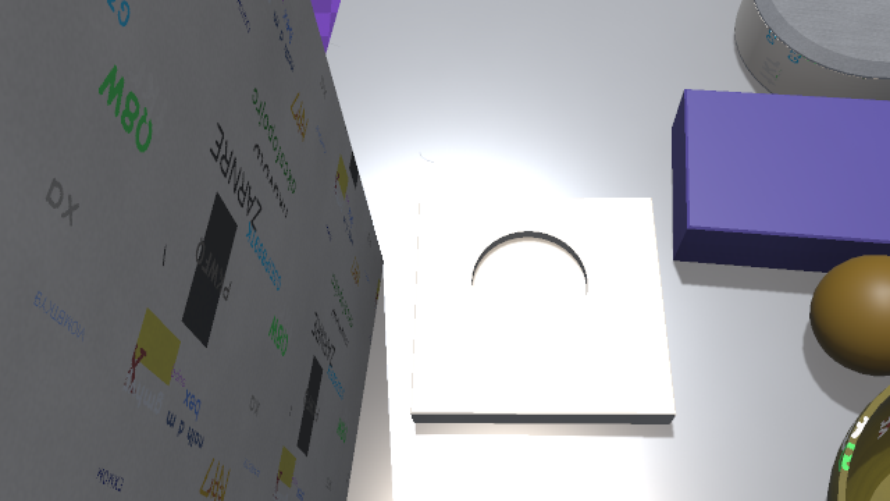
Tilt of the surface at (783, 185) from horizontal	0 deg
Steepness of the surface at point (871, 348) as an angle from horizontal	62 deg
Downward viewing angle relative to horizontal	63 deg
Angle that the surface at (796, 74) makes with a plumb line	0 deg
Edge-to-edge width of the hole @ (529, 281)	4.1 cm
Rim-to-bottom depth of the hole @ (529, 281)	0.5 cm
